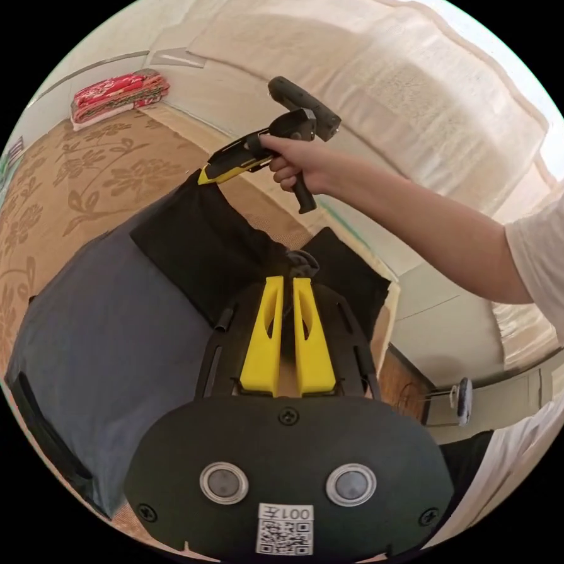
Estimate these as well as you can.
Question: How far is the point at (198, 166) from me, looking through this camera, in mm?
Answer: Roughly 390 mm

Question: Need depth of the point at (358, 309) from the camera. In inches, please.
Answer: Roughly 13.8 in

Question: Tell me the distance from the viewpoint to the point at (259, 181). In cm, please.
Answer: Roughly 44.2 cm

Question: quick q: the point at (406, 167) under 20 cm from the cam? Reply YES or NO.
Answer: NO

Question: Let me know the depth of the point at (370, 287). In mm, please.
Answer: Roughly 397 mm

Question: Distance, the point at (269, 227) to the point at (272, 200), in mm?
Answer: Roughly 96 mm

